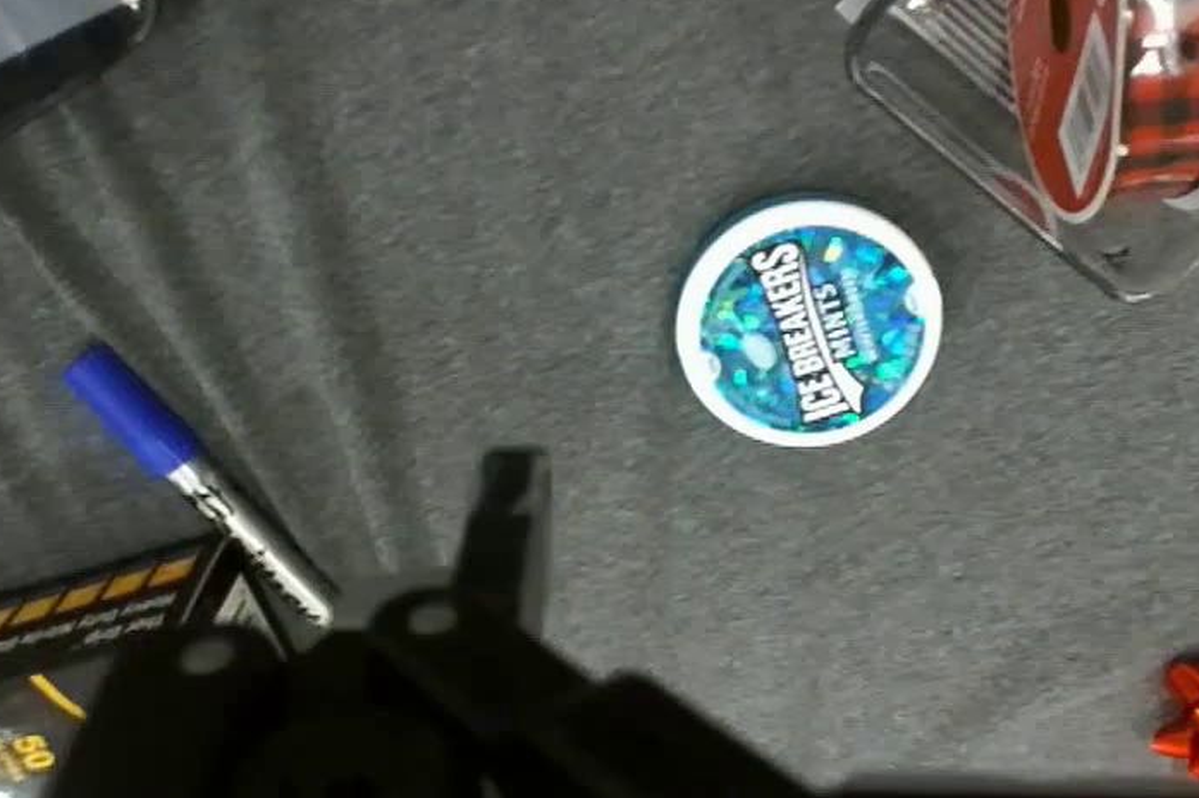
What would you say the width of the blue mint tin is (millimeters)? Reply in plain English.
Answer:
From the image, the width of the blue mint tin is estimated at 78 millimeters.
